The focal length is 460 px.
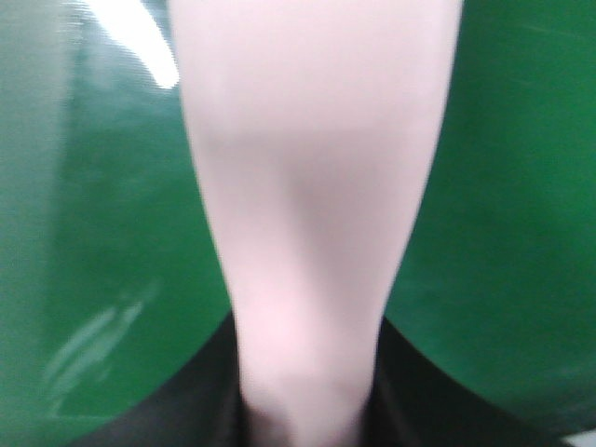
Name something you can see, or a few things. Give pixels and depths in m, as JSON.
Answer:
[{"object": "pink-beige broom", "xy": [307, 186], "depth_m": 0.074}]

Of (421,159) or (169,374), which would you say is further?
(169,374)

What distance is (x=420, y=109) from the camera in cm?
9.0

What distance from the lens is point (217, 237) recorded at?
86 millimetres

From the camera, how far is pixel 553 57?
8.23 inches

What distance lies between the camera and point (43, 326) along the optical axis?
23.7 cm

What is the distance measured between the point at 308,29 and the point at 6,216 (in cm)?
20.9

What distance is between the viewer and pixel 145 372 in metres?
0.25

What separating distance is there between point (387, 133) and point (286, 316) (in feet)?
0.12

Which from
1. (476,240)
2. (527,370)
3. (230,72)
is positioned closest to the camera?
(230,72)

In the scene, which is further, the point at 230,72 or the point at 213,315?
the point at 213,315

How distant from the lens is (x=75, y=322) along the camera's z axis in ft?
0.78

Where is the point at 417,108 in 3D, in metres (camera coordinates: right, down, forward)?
(0.023, -0.019, 0.089)

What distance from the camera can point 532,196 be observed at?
0.744 feet

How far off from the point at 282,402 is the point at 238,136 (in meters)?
0.05

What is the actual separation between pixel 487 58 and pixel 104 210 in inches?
7.53

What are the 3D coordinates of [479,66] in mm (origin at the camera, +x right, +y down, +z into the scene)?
(82, -65, 210)

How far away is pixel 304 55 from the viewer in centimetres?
7.0
